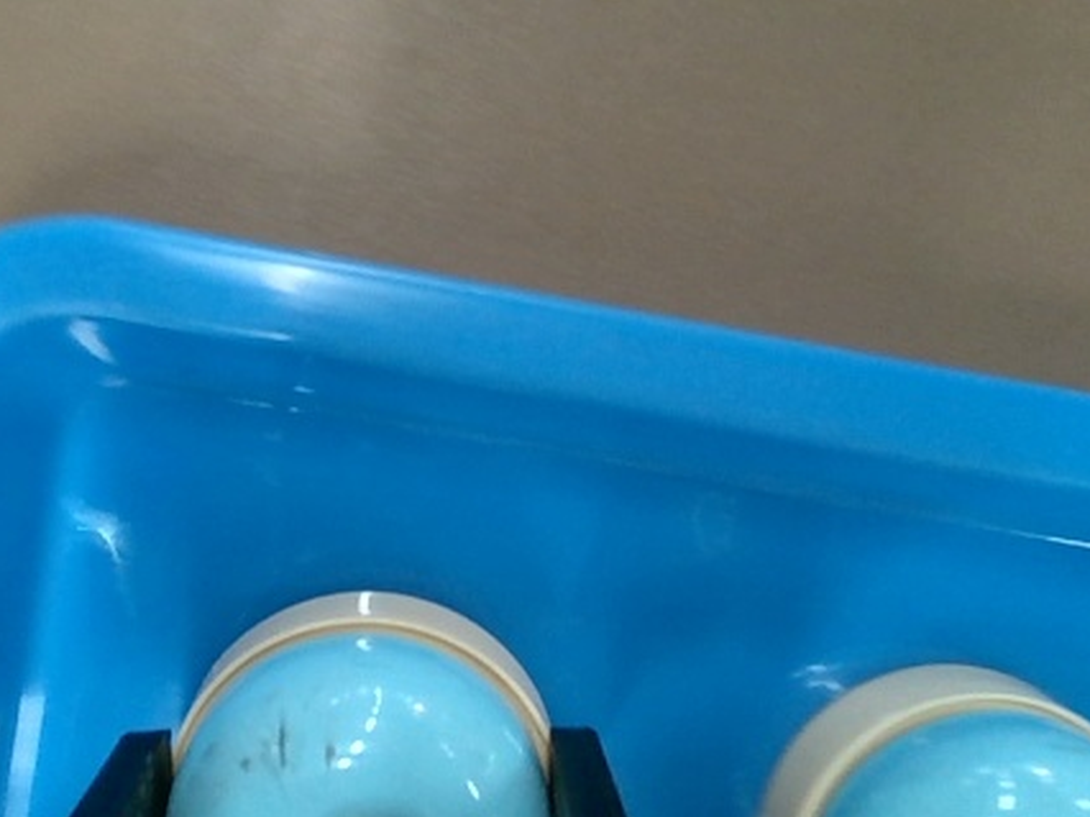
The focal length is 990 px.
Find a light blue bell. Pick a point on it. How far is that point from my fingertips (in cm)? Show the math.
Where the fingertips would meet: at (357, 772), depth ≈ 16.4 cm
Light blue bell: at (359, 777), depth ≈ 12.8 cm
Forward = object depth - fingertip depth = 12.8 - 16.4 = -3.6 cm
Right of the fingertips ≈ 0.3 cm
Down from the fingertips ≈ -1.2 cm
Straight-line distance = √(forward² + right² + down²) = √((-3.6)² + 0.3² + (-1.2)²) = 3.8 cm
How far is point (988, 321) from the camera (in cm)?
17.1
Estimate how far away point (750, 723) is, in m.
0.17
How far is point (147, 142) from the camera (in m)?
0.17
